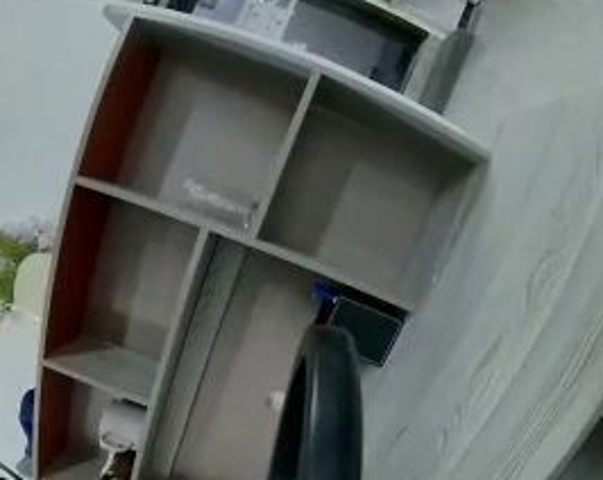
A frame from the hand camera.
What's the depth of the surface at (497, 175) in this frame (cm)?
That's 45.4 centimeters.
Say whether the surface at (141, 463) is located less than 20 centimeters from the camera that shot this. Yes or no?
no
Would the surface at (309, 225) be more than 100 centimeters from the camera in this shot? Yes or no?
no
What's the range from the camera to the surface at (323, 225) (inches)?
I'd say 24.4 inches.
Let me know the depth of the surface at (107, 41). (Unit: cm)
Looks like 57.7 centimeters.
